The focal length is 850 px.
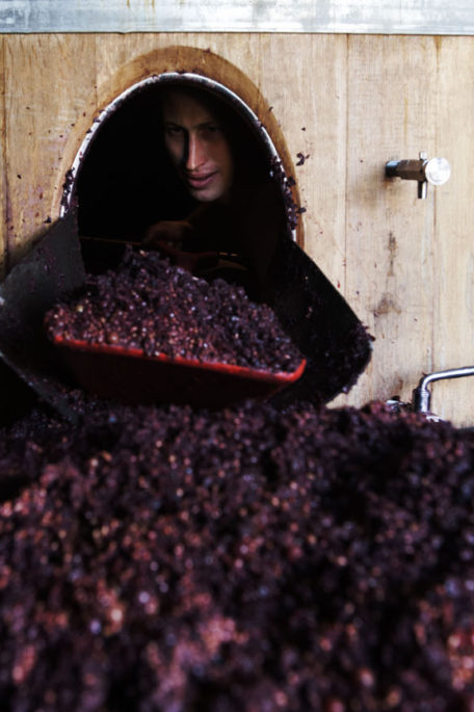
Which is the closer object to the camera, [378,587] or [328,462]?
[378,587]

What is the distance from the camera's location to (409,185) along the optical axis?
7.19 ft

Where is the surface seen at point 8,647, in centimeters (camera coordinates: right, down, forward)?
(-27, 34, 99)

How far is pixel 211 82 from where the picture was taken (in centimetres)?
205

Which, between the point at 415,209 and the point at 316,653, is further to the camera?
the point at 415,209

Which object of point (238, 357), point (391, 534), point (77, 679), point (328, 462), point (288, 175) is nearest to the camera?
point (77, 679)

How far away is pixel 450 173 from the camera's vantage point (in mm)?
2191

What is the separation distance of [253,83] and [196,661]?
1495mm

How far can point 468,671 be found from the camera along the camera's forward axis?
1.00 meters

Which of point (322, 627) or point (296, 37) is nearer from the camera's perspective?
point (322, 627)

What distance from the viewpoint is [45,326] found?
185 centimetres

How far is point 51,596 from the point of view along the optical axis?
1.06 metres

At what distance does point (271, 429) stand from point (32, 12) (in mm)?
1178

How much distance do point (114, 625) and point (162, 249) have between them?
1919 millimetres

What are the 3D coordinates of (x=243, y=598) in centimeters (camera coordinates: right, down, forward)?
(1, 31, 110)

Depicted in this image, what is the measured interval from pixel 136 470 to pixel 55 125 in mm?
1049

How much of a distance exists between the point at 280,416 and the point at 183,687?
2.40 feet

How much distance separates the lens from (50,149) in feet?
6.70

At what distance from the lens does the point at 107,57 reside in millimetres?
2011

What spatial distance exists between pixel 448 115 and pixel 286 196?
0.47 meters

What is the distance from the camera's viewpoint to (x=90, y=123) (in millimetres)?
2038

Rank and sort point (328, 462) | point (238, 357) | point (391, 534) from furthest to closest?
point (238, 357) > point (328, 462) > point (391, 534)

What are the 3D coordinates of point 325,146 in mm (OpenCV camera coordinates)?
(222, -527, 2128)
